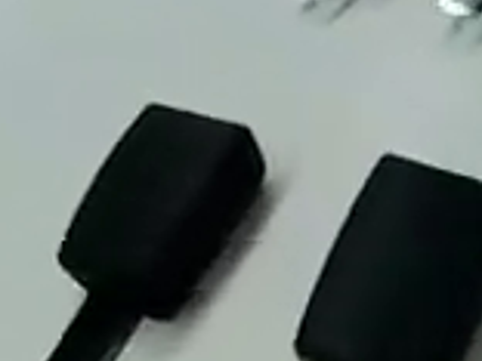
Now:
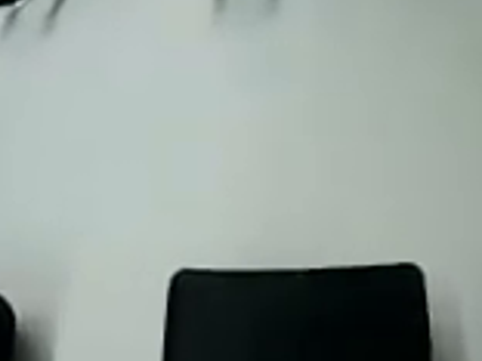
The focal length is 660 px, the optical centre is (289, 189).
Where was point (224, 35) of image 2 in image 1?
[451, 51]
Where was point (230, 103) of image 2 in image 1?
[442, 92]
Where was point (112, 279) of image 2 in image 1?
[335, 171]
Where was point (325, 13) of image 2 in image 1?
out of view
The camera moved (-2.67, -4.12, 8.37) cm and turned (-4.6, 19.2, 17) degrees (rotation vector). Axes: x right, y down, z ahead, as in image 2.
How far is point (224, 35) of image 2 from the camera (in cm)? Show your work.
Same point in image 1: (451, 51)
Lens distortion: too large to triangulate
Depth by eye ≈ 19.8 cm
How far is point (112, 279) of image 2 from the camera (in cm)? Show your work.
Same point in image 1: (335, 171)
Lens distortion: too large to triangulate
Depth by eye ≈ 15.7 cm
